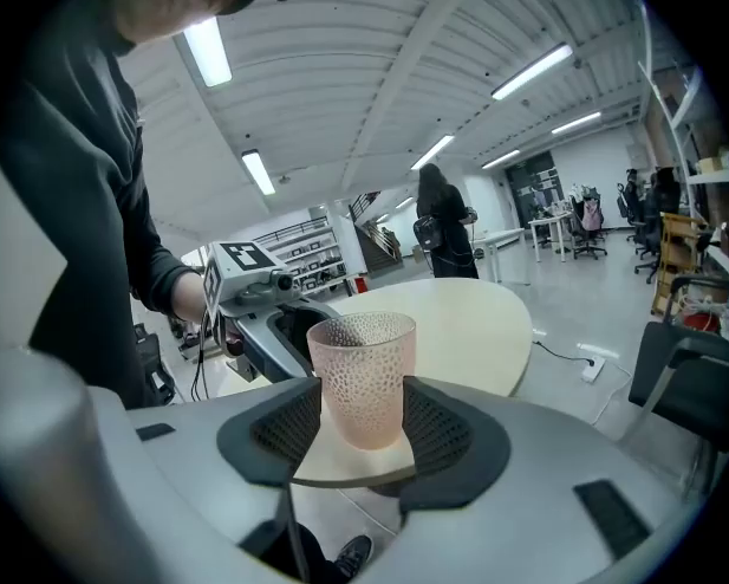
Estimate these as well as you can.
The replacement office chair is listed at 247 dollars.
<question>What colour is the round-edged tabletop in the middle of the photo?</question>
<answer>The tabletop is a pale cream colour.</answer>
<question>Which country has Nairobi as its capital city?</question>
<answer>Nairobi is the capital city of Kenya.</answer>
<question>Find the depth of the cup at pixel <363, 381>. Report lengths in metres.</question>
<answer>0.1</answer>
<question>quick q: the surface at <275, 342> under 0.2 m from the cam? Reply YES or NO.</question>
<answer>YES</answer>
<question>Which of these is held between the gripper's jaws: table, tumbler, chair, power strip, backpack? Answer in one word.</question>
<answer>Tumbler</answer>
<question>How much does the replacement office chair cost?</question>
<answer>The replacement office chair costs 247 dollars.</answer>
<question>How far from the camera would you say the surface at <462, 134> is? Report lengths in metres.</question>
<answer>2.7</answer>
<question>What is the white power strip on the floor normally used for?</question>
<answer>It is used to supply electricity to several plugged-in devices from one outlet.</answer>
